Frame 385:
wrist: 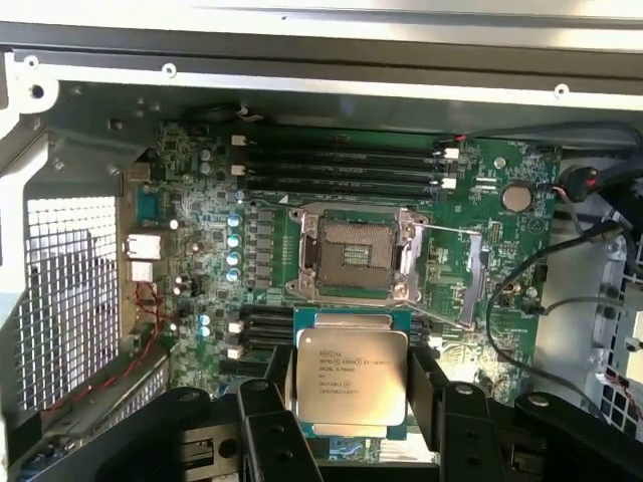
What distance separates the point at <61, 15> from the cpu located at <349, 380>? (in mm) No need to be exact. 163
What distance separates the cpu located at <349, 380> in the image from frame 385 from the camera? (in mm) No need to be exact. 139
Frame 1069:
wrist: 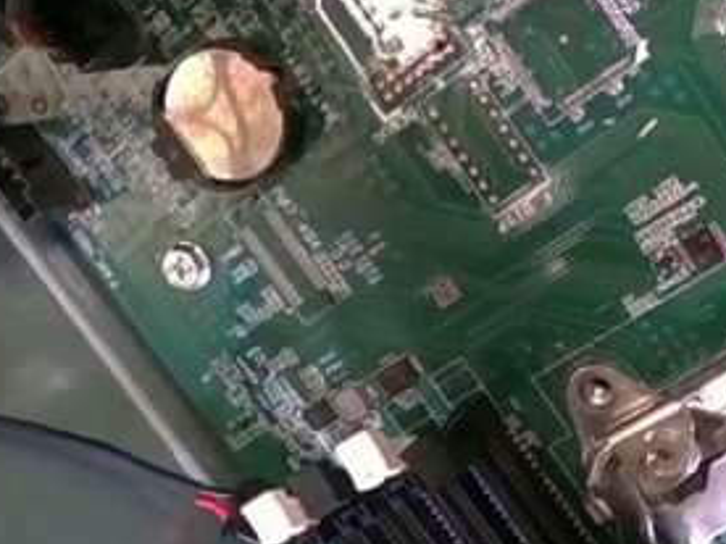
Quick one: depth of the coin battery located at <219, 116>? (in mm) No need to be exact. 163
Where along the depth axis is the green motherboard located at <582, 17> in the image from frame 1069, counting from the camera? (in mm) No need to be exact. 142
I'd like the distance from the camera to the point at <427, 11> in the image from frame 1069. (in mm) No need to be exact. 151
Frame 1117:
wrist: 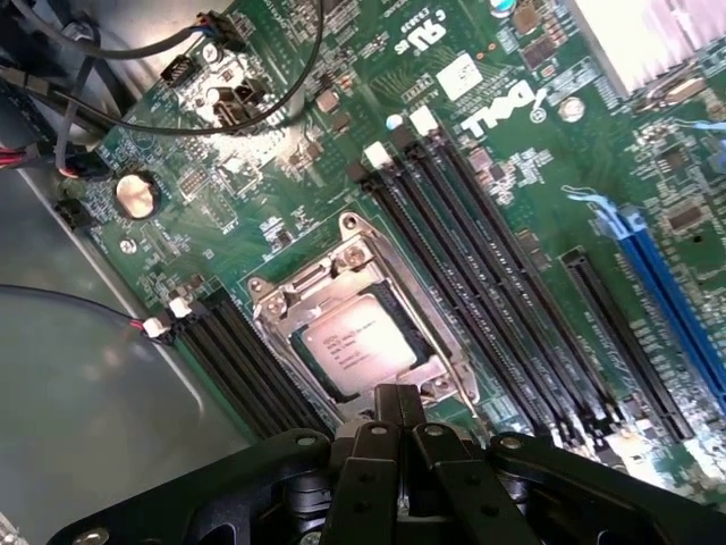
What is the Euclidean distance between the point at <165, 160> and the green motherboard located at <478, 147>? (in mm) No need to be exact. 138
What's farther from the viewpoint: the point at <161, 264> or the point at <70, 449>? point at <161, 264>
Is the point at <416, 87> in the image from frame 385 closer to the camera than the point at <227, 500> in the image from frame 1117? no
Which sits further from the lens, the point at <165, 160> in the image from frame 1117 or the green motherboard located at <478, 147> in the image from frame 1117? point at <165, 160> in the image from frame 1117
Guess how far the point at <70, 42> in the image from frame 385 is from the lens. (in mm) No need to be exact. 140
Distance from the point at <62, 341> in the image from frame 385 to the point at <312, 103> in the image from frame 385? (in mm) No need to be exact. 194
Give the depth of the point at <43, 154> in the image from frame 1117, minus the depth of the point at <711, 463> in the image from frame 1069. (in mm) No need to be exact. 34
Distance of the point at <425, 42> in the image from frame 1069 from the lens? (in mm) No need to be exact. 153
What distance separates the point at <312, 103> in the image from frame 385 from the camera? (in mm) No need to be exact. 234
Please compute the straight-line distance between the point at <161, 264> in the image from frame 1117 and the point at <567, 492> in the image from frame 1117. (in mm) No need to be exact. 200
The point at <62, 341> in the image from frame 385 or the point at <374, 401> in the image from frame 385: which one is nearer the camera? point at <374, 401> in the image from frame 385
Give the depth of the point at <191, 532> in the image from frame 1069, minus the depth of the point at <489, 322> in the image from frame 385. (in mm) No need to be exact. -118
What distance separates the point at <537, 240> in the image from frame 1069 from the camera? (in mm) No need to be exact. 154
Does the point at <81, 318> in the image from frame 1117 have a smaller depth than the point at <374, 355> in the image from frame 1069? no
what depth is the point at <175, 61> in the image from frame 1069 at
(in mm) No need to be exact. 169
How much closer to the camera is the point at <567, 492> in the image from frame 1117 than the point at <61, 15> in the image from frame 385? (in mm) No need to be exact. 49
